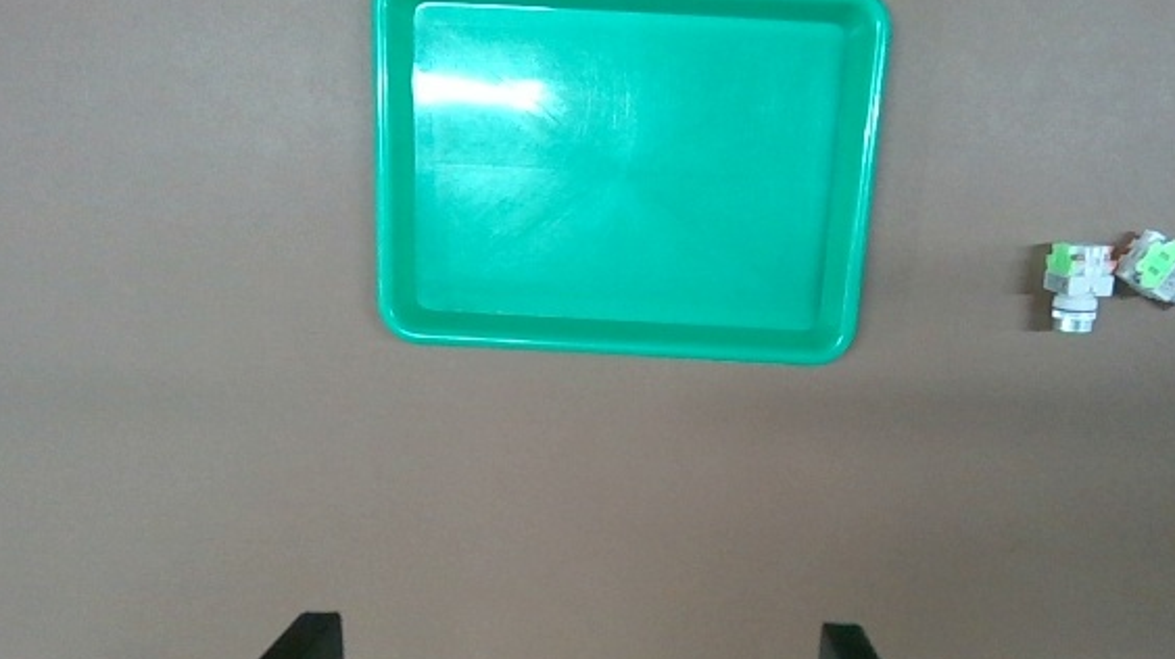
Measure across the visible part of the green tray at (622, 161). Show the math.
Physical size ~ 33.3 cm
Edges: (379, 150), (871, 176)
Apparent size = sqrt((871 - 379)**2 + (176 - 150)**2) = 493 px
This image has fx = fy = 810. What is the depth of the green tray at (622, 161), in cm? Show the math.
Depth = focal length * physical size / apparent size = 810 * 33.3 / 493 = 54.7 cm
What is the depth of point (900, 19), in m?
0.543
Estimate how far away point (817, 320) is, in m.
0.590
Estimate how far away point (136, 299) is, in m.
0.592
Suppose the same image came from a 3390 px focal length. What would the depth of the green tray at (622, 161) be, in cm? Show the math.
Depth = focal length * physical size / apparent size = 3390 * 33.3 / 493 = 229.0 cm
